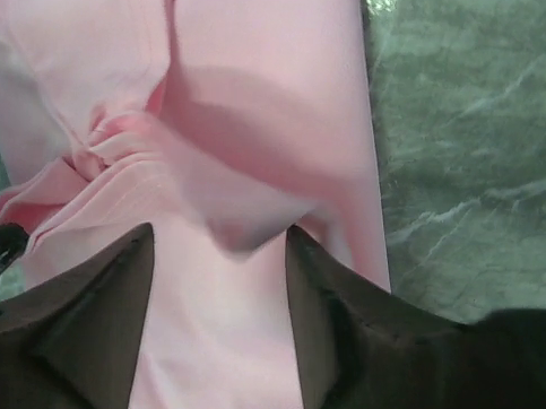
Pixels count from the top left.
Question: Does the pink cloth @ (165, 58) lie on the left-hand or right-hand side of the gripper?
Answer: left

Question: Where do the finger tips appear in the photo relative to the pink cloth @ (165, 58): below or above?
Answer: below

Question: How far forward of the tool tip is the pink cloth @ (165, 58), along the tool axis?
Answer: around 0.081 meters

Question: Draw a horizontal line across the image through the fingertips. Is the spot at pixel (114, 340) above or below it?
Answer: below

